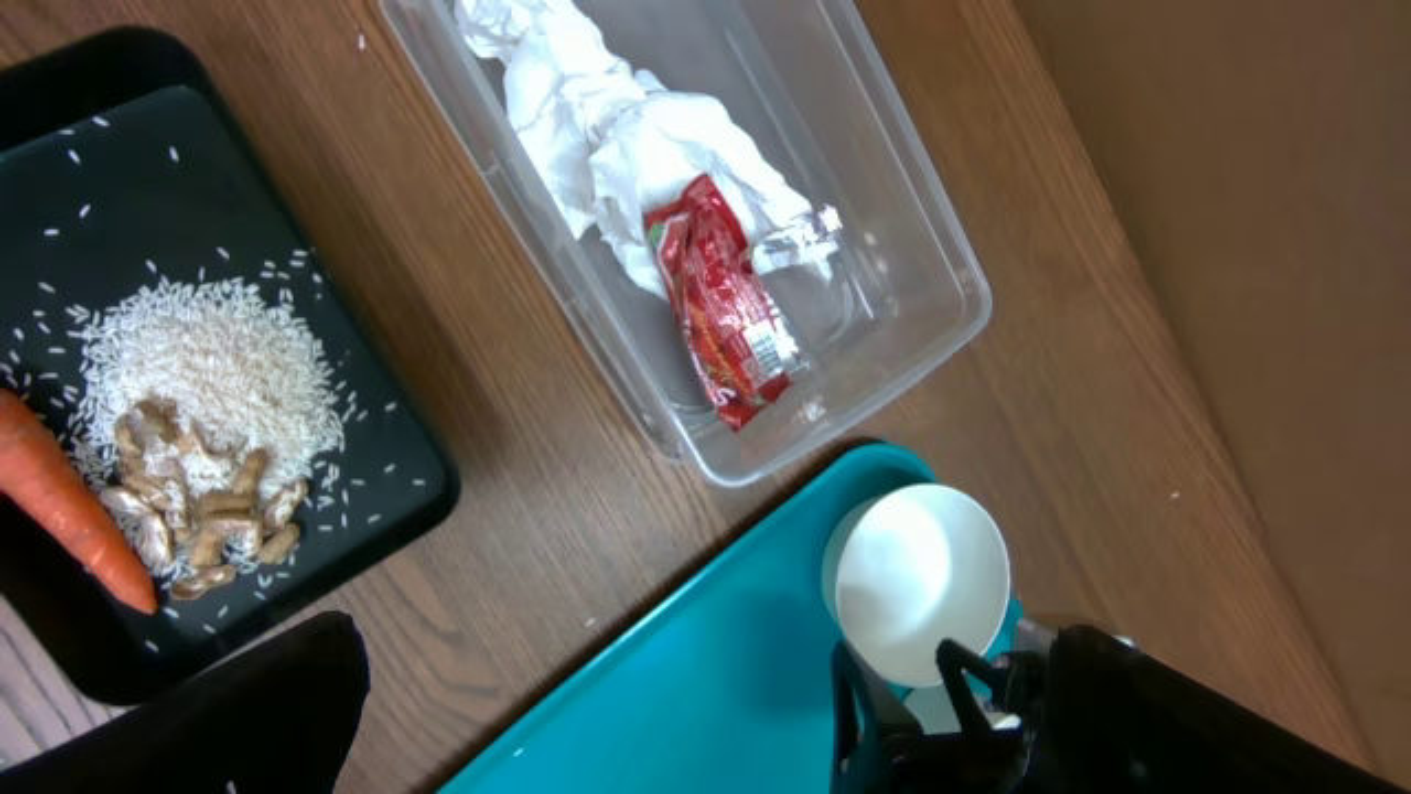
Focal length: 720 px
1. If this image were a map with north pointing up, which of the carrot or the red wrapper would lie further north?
The red wrapper.
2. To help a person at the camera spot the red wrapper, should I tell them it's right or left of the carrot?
Right.
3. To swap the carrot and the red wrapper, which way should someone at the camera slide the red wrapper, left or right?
Left.
